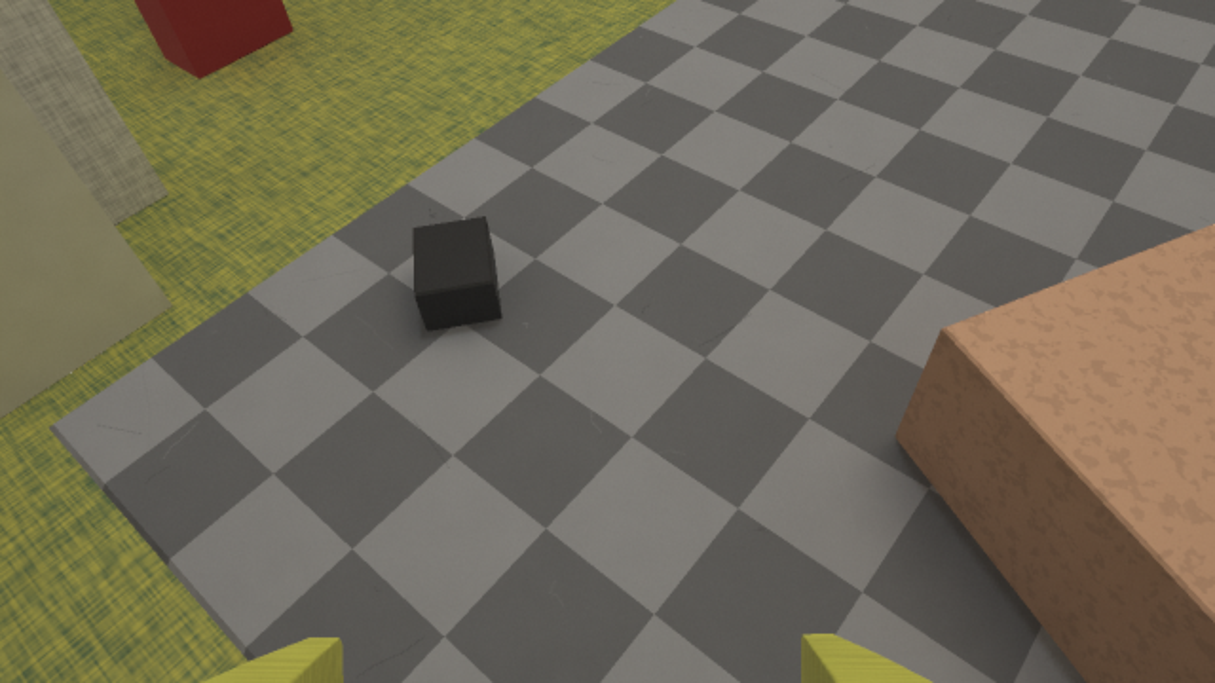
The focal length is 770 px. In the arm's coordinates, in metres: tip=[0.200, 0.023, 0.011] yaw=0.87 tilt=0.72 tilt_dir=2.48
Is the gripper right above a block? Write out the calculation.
Block: pixel (456, 274)
Going straight down, the gripper lands: below the image
Offset right in the image ≈ -0.050 m
Offset up in the image ≈ 0.151 m
Image right, in the arm's axes = (cos(yaw), sin(yaw)) = (cos(0.87), sin(0.87)) = (0.645, 0.764)
Image up, in the arm's axes = (-sin(yaw), cos(yaw)) = (-0.764, 0.645)
Move = offset right × image right + offset up × image up = -0.050 × (0.645, 0.764) + 0.151 × (-0.764, 0.645) = (-0.148, 0.059) m
Target = tip + move = (0.200, 0.023) + (-0.148, 0.059) = (0.052, 0.082) m
Distance to move = √((-0.148)² + 0.059²) = 0.159 m
Lined up (within 0.02 m)? 0.159 ≥ 0.02, so no
